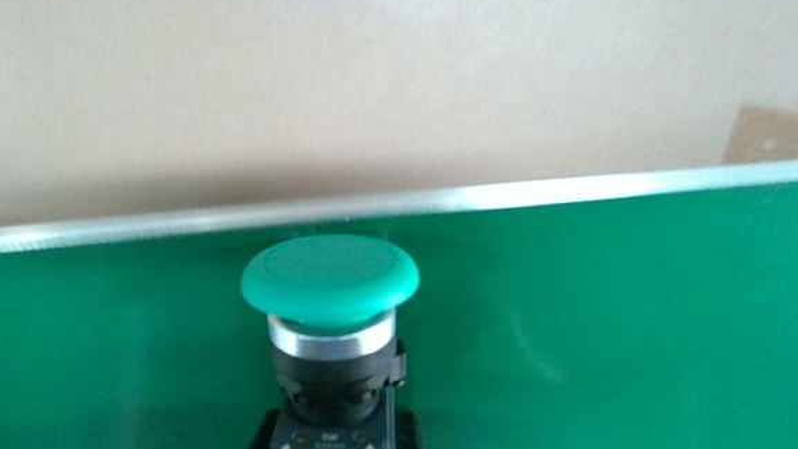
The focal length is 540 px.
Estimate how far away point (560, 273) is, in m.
0.142
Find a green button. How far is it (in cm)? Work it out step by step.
Pixel: (326, 282)
Edge pixels: (241, 282), (417, 282)
Apparent size = 417 - 241 = 176 px
Physical size ~ 3.7 cm
Depth = focal length * physical size / apparent size = 540 * 3.7 / 176 = 11.4 cm
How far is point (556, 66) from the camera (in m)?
0.199
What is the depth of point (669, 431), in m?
0.164
